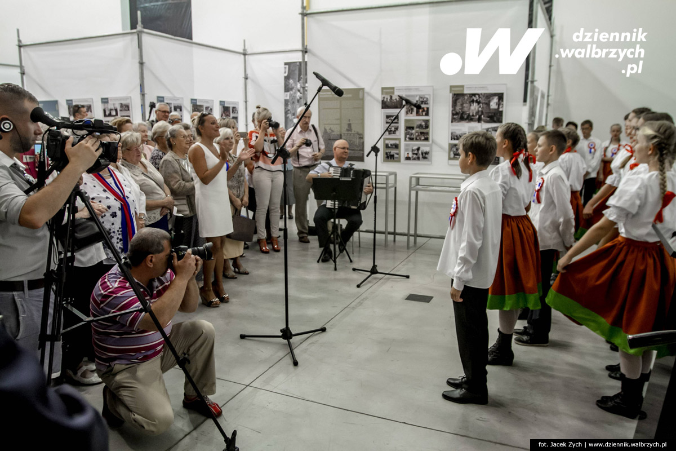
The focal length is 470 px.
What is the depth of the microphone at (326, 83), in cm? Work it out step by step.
Edges: (312, 73), (343, 94)
Real span across the line of sight ≈ 26.0 cm
Apparent span = √((343 − 312)² + (94 − 73)²) = 37 px
Depth = focal length × real span / apparent span = 470 × 26.0 / 37 = 330.3 cm
